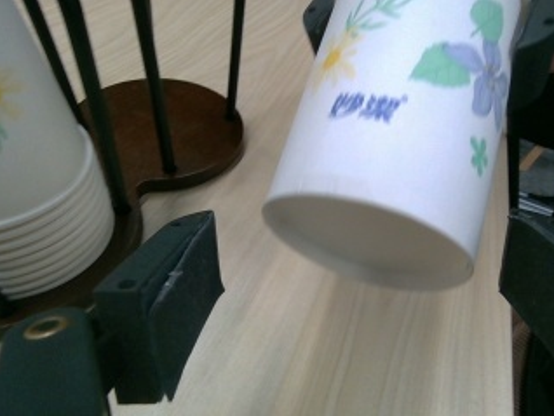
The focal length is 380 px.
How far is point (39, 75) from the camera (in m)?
0.124
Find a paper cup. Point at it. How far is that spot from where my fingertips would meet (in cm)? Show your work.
Where the fingertips would meet: pixel (356, 232), depth ~ 11.4 cm
Paper cup: pixel (377, 202), depth ~ 7.9 cm
Forward = object depth - fingertip depth = 7.9 - 11.4 = -3.5 cm
Right of the fingertips ~ 0.1 cm
Down from the fingertips ~ -0.8 cm
Straight-line distance = sqrt(forward**2 + right**2 + down**2) = sqrt((-3.5)**2 + 0.1**2 + (-0.8)**2) = 3.6 cm
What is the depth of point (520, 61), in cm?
10.1
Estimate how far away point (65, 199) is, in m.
0.144
